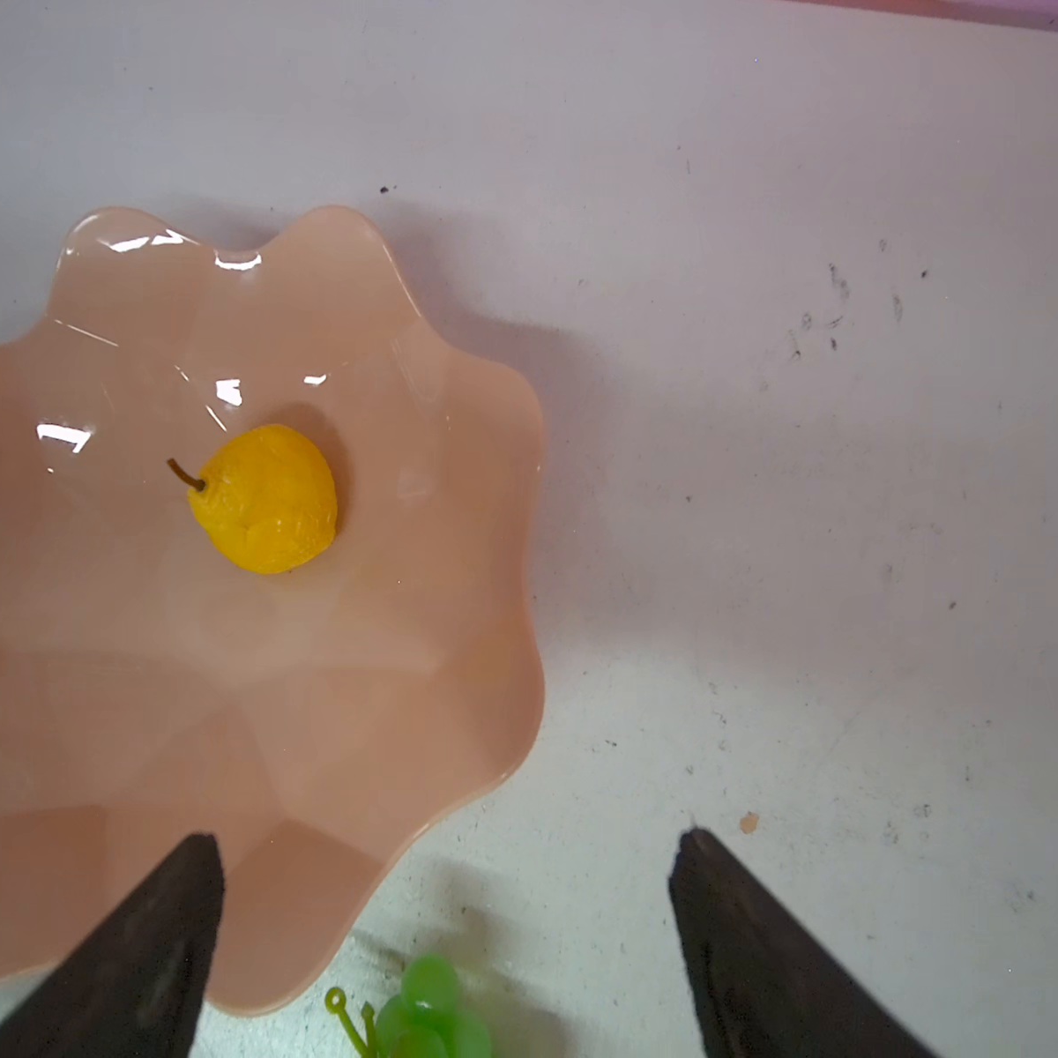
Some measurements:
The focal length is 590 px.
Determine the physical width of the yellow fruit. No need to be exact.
51 millimetres.
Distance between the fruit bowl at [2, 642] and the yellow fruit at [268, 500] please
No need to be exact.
120 millimetres.
